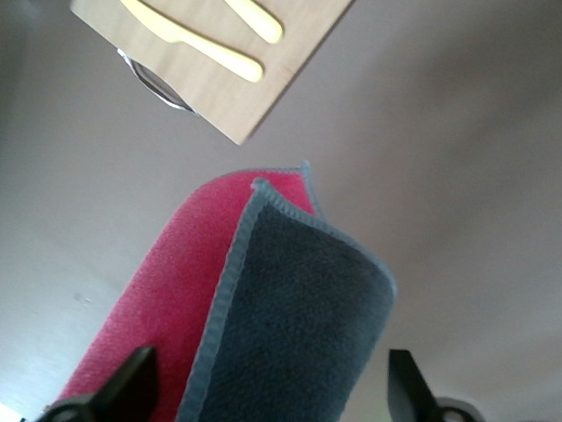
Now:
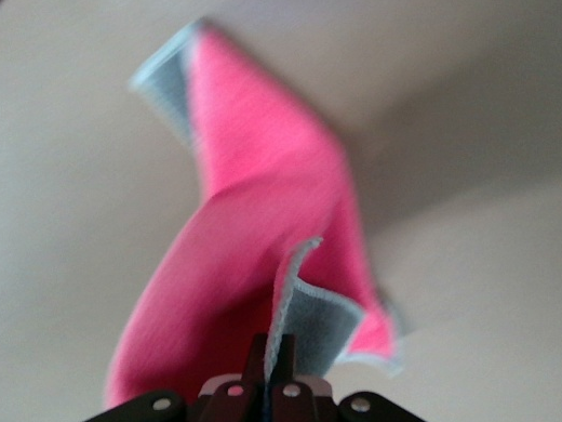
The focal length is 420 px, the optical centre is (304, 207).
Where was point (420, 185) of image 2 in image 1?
[452, 146]
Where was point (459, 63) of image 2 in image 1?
[452, 90]
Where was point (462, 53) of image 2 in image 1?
[452, 86]
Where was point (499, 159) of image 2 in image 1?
[486, 126]
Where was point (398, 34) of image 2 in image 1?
[423, 85]
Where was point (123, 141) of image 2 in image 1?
[319, 152]
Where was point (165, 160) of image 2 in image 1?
[337, 157]
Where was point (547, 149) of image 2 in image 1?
[507, 117]
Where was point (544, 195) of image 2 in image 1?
[515, 139]
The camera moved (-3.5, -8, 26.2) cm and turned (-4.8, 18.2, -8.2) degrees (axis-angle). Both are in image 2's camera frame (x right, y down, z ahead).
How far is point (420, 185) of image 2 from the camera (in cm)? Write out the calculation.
Match in image 1: (452, 146)
Lens distortion: small
Without the rotation = (452, 146) rotated by (4.8, -18.2, 8.2) degrees = (323, 126)
Parallax in x = 323 - 420 = -97 px
Pixels from centre = 323 - 304 = 19 px
Depth = (focal length × move right - pixels from centre × move ahead) / parallax = (420 × (-3.5) - 19 × 26.2) / (-97) = (-1470 - 497.8) / (-97) = -1967.8 / (-97) = 20.3 cm
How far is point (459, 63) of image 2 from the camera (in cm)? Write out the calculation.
Match in image 1: (452, 90)
Lens distortion: small
Without the rotation = (452, 90) rotated by (4.8, -18.2, 8.2) degrees = (332, 72)
Parallax in x = 332 - 459 = -127 px
Pixels from centre = 332 - 304 = 28 px
Depth = (focal length × move right - pixels from centre × move ahead) / parallax = (420 × (-3.5) - 28 × 26.2) / (-127) = (-1470 - 733.6) / (-127) = -2203.6 / (-127) = 17.4 cm
